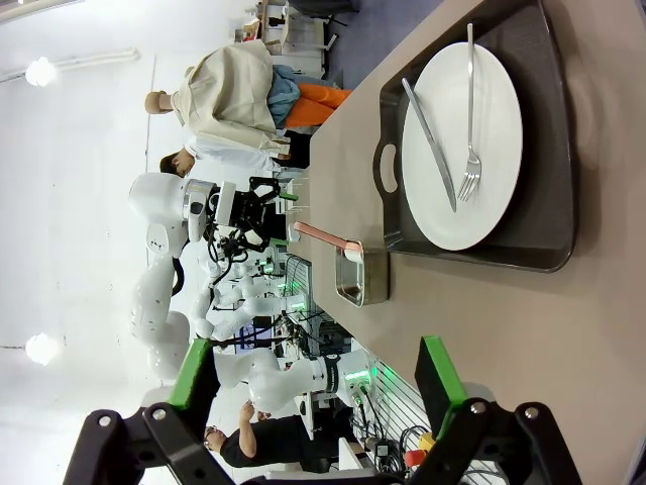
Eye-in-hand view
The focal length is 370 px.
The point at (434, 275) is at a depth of 51.9 centimeters.
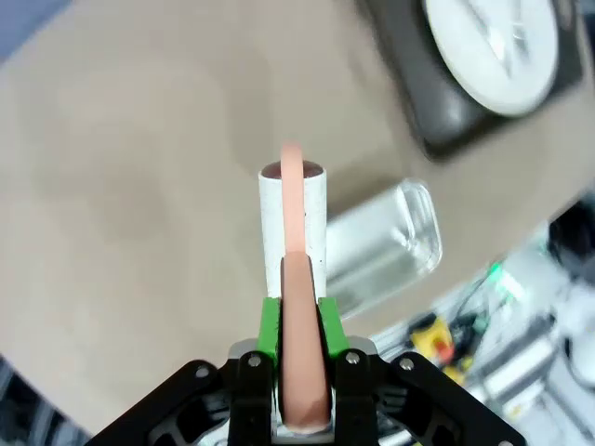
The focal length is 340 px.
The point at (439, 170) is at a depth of 42.4 centimeters.
